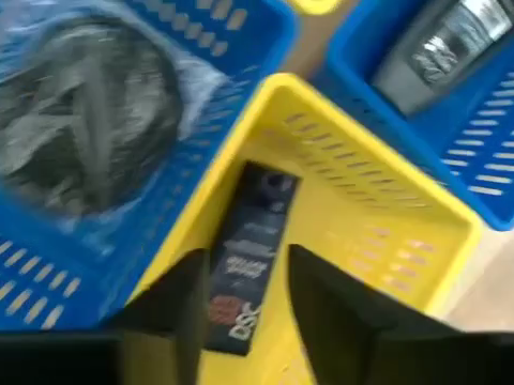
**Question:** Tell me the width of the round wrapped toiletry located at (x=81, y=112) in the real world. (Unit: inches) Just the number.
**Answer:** 3

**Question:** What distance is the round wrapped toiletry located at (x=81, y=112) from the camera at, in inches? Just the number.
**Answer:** 6

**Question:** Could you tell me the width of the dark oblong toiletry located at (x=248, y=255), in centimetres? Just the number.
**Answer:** 3

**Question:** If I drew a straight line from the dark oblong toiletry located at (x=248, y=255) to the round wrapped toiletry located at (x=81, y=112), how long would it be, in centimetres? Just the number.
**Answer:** 10

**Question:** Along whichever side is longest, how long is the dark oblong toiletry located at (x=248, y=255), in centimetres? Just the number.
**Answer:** 9

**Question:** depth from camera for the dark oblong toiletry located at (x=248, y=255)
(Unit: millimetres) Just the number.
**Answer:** 165

